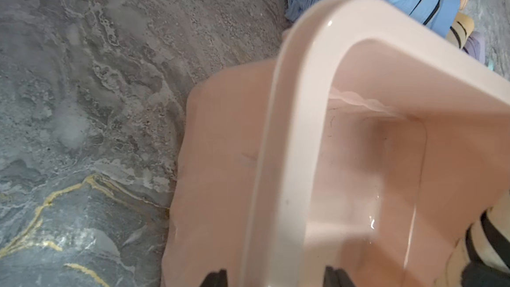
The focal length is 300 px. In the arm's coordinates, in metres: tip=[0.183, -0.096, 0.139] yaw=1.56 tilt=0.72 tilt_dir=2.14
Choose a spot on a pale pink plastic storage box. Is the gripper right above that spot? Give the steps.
Pale pink plastic storage box: at (279, 200)
Going straight down, the gripper lands at: (275, 281)
Offset right in the picture: about -0.005 m
Offset up in the picture: about 0.029 m
Picture right, in the arm's axes = (cos(yaw), sin(yaw)) = (cos(1.56), sin(1.56)) = (0.011, 1.000)
Picture up, in the arm's axes = (-sin(yaw), cos(yaw)) = (-1.000, 0.011)
Move = offset right * picture right + offset up * picture up = -0.005 * (0.011, 1.000) + 0.029 * (-1.000, 0.011) = (-0.029, -0.005) m
Goal = tip + move = (0.183, -0.096) + (-0.029, -0.005) = (0.154, -0.101) m
Length of the move = sqrt((-0.029)^2 + (-0.005)^2) = 0.029 m
Lined up (within 0.02 m)? 0.029 >= 0.02, so no
